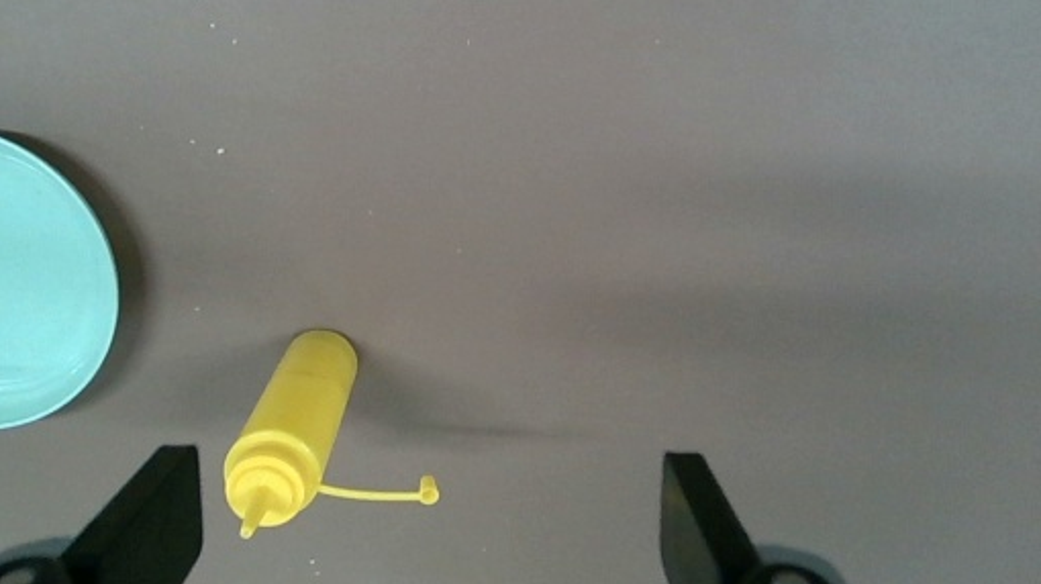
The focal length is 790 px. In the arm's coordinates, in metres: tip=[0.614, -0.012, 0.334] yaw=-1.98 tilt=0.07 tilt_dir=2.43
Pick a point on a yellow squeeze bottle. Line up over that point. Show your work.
Yellow squeeze bottle: pixel (274, 466)
Where the gripper would land: (478, 180)
Error right in the picture ≈ -0.097 m
Error up in the picture ≈ -0.115 m
Picture right, in the arm's axes = (cos(yaw), sin(yaw)) = (cos(-1.98), sin(-1.98)) = (-0.398, -0.917)
Picture up, in the arm's axes = (-sin(yaw), cos(yaw)) = (0.917, -0.398)
Move = error right × picture right + error up × picture up = -0.097 × (-0.398, -0.917) + (-0.115) × (0.917, -0.398) = (-0.067, 0.135) m
Goal = tip + move = (0.614, -0.012) + (-0.067, 0.135) = (0.547, 0.123) m
Length of the move = √((-0.067)² + 0.135²) = 0.151 m
Lined up already (within 0.02 m)? 0.151 ≥ 0.02, so no
